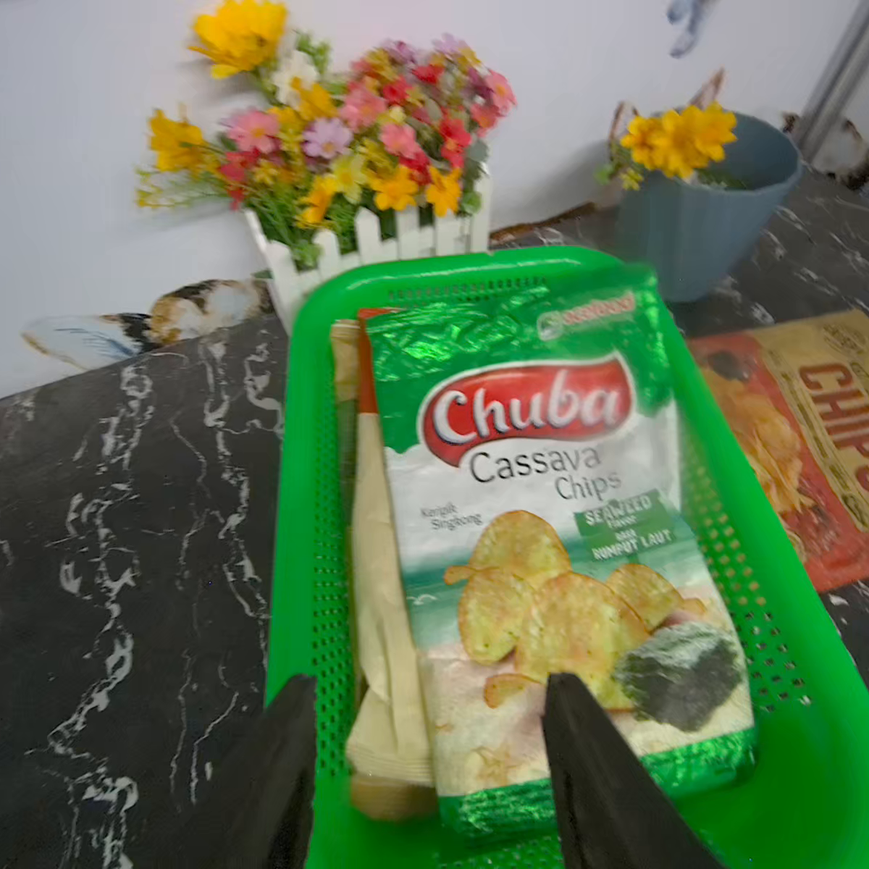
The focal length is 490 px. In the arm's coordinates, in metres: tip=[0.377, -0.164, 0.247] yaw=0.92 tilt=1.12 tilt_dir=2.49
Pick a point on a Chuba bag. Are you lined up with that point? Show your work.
Chuba bag: at (531, 481)
Going straight down, the gripper lands at: (436, 772)
Gap right in the image ~ 0.057 m
Gap up in the image ~ 0.135 m
Image right, in the arm's axes = (cos(yaw), sin(yaw)) = (cos(0.92), sin(0.92)) = (0.606, 0.796)
Image up, in the arm's axes = (-sin(yaw), cos(yaw)) = (-0.796, 0.606)
Move = gap right * image right + gap up * image up = 0.057 * (0.606, 0.796) + 0.135 * (-0.796, 0.606) = (-0.073, 0.127) m
Goal = tip + move = (0.377, -0.164) + (-0.073, 0.127) = (0.304, -0.037) m
Distance to move = sqrt((-0.073)**2 + 0.127**2) = 0.146 m
Lined up (within 0.02 m)? 0.146 >= 0.02, so no
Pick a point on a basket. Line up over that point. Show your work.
Basket: at (473, 262)
Going straight down, the gripper lands at: (436, 772)
Gap right in the image ~ 0.028 m
Gap up in the image ~ 0.309 m
Image right, in the arm's axes = (cos(yaw), sin(yaw)) = (cos(0.92), sin(0.92)) = (0.606, 0.796)
Image up, in the arm's axes = (-sin(yaw), cos(yaw)) = (-0.796, 0.606)
Move = gap right * image right + gap up * image up = 0.028 * (0.606, 0.796) + 0.309 * (-0.796, 0.606) = (-0.229, 0.210) m
Goal = tip + move = (0.377, -0.164) + (-0.229, 0.210) = (0.148, 0.046) m
Distance to move = sqrt((-0.229)**2 + 0.210**2) = 0.311 m
Lined up to begin with (within 0.02 m)? 0.311 >= 0.02, so no
